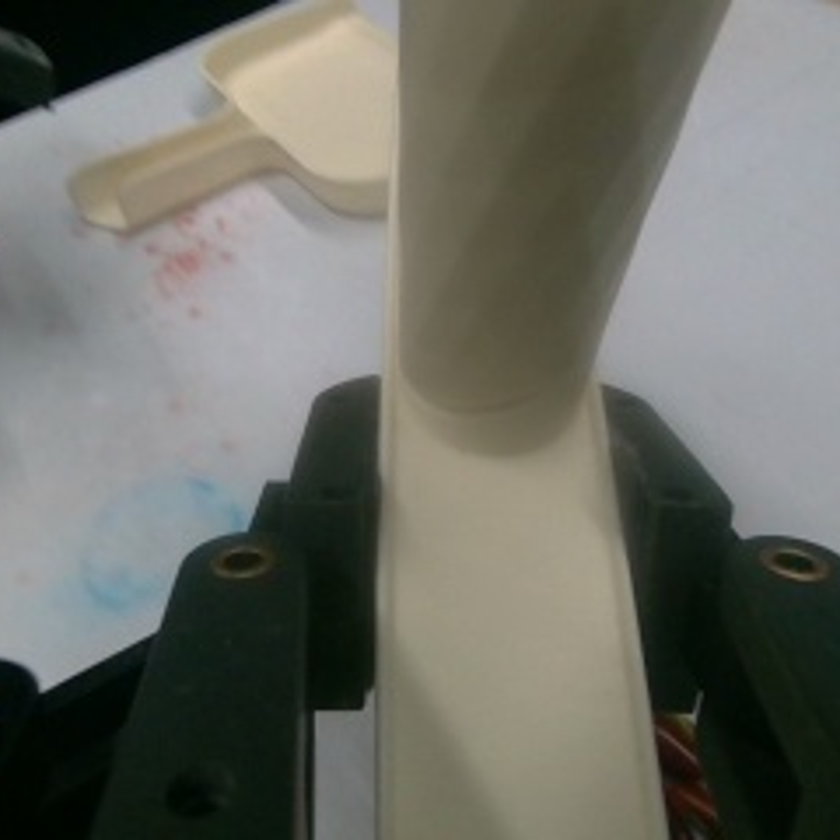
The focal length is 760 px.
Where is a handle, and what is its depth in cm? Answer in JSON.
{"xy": [169, 173], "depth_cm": 31.8}
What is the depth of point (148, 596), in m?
0.212
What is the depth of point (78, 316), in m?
0.294
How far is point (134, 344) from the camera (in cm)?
28.0
